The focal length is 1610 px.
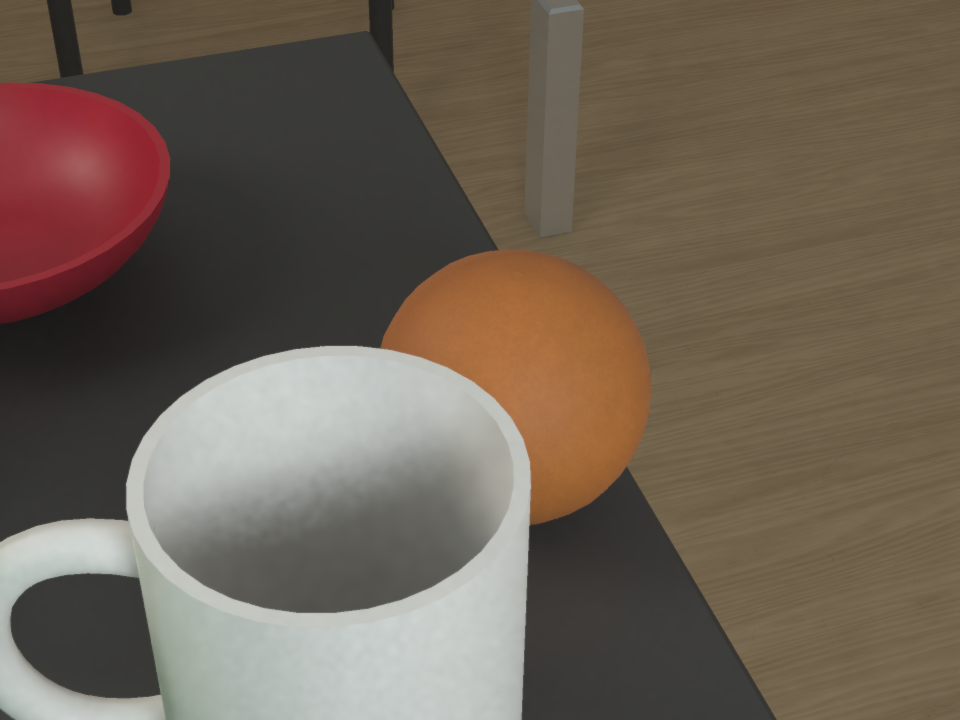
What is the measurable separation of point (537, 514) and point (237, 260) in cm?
15.4

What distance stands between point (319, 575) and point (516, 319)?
0.07 m

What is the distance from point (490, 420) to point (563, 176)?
157.9 cm

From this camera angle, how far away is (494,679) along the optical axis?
294 millimetres

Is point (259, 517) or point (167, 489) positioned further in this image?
point (259, 517)

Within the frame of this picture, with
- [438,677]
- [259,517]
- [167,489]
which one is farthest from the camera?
[259,517]

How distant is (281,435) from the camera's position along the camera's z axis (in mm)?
324

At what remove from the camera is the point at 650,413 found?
167.5 centimetres

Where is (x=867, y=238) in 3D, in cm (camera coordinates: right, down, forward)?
(46.1, -14.5, 191.9)

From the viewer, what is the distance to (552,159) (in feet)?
6.04

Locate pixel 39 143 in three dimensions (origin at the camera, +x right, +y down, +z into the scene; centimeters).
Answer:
(-13.8, -6.8, 50.6)

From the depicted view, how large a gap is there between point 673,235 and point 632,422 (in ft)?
5.14

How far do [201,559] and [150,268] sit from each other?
17.5cm

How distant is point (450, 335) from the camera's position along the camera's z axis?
0.36m

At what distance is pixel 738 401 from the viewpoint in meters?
1.69

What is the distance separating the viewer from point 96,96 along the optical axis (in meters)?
0.50

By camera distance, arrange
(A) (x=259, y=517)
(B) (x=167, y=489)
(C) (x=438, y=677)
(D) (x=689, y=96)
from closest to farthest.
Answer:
(C) (x=438, y=677), (B) (x=167, y=489), (A) (x=259, y=517), (D) (x=689, y=96)

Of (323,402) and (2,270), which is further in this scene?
(2,270)

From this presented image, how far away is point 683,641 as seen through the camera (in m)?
0.37

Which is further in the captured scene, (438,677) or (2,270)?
(2,270)

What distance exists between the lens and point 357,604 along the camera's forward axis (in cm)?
36.0

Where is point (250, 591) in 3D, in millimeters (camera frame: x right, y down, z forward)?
(-49, 50, 345)

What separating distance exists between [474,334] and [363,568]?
0.06 m
